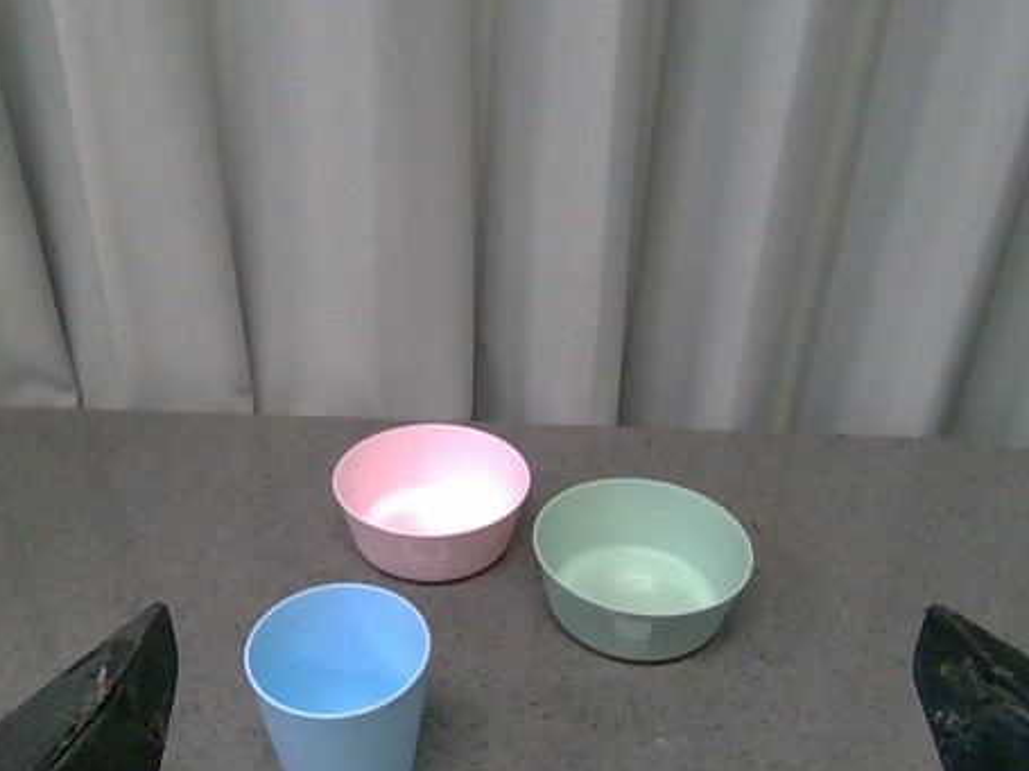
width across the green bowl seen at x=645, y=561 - 4.5 inches
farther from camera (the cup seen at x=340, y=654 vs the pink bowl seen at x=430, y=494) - The pink bowl
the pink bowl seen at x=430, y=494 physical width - 4.4 inches
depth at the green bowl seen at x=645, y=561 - 21.4 inches
